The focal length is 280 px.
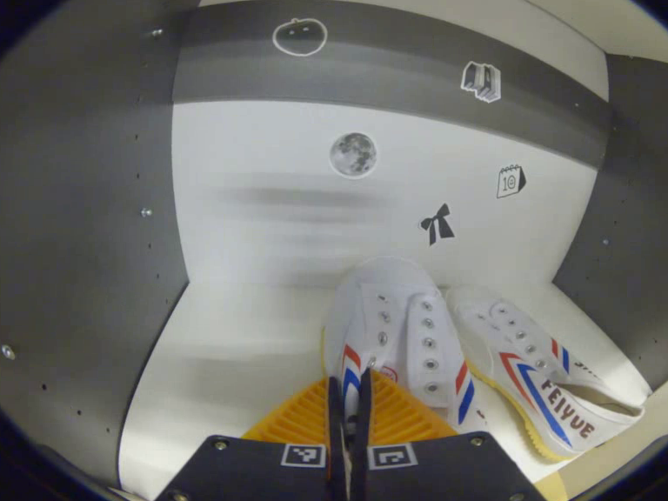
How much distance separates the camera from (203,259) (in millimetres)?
273

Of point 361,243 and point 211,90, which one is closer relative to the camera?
point 211,90

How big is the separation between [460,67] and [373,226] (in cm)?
20.1

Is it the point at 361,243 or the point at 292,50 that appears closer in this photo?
the point at 292,50

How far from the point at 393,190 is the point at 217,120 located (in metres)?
0.17

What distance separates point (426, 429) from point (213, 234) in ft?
0.84

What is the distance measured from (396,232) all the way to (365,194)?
0.06 m

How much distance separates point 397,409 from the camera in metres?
0.10

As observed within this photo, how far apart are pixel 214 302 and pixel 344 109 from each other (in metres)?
0.23

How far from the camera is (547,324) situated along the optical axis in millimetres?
240

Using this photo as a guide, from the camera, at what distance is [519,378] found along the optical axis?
0.15 metres

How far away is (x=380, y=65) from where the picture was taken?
184 millimetres

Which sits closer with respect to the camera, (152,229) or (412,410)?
(412,410)

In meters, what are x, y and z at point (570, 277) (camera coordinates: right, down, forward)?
(0.350, 0.051, 0.300)

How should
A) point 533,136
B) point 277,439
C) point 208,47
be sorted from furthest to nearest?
1. point 533,136
2. point 208,47
3. point 277,439

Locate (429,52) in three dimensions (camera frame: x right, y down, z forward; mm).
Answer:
(83, -199, 175)

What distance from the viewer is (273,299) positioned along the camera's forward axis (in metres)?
0.27

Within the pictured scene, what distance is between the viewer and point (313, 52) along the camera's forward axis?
173 mm

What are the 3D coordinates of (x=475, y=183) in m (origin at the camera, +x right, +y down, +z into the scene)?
(0.143, -0.076, 0.247)

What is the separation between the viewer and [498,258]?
30.4cm

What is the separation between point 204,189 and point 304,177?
96 millimetres

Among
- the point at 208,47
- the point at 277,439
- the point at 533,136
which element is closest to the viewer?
the point at 277,439

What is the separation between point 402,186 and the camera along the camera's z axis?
246 mm
